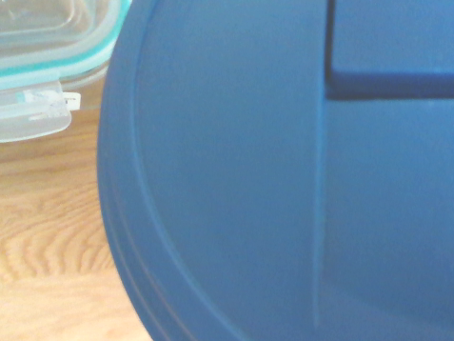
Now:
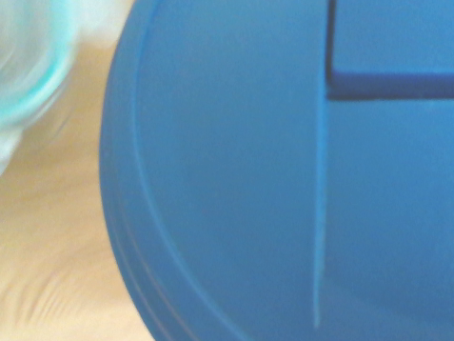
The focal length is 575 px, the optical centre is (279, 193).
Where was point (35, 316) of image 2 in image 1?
[97, 265]
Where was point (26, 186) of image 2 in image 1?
[92, 136]
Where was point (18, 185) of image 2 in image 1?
[85, 135]
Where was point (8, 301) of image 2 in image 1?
[70, 248]
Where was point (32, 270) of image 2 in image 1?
[96, 220]
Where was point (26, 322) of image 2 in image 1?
[87, 270]
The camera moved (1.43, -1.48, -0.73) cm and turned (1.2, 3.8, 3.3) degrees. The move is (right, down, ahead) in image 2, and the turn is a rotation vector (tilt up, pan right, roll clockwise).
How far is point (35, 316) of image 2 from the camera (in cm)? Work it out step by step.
In image 1: (97, 265)
Lens distortion: small
Without the rotation = (97, 265) rotated by (-1.2, -3.8, -3.3) degrees = (58, 291)
Shift in y = 291 - 316 = -25 px
Pixels from centre = 291 - 193 = 98 px
Depth = (focal length * move down - pixels from centre * move ahead) / shift = (575 * (-1.48) - 98 * (-0.73)) / (-25) = (-851 - (-71.54)) / (-25) = -779.46 / (-25) = 31.2 cm
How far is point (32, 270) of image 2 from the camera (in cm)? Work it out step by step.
In image 1: (96, 220)
Lens distortion: small
Without the rotation = (96, 220) rotated by (-1.2, -3.8, -3.3) degrees = (55, 245)
Shift in y = 245 - 270 = -25 px
Pixels from centre = 245 - 193 = 52 px
Depth = (focal length * move down - pixels from centre * move ahead) / shift = (575 * (-1.48) - 52 * (-0.73)) / (-25) = (-851 - (-37.96)) / (-25) = -813.04 / (-25) = 32.5 cm
